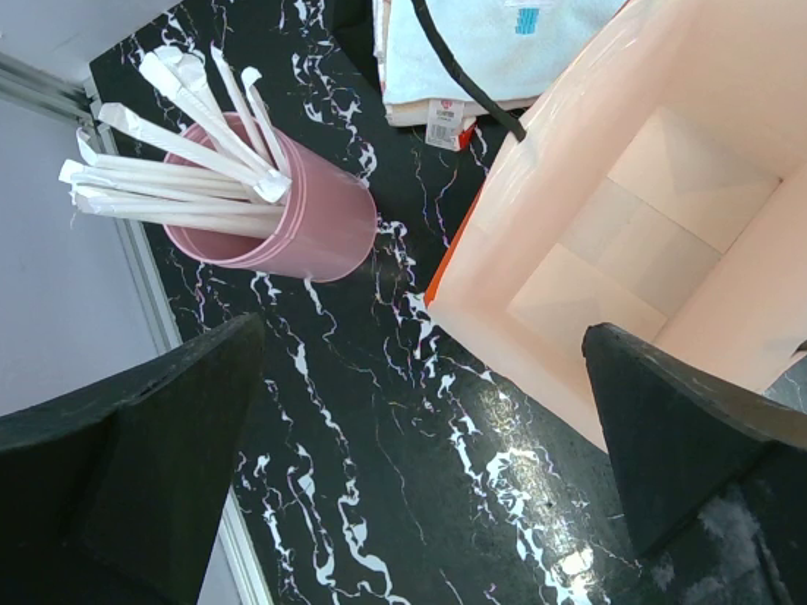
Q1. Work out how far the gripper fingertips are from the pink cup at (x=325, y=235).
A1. It measures 29.3 cm.

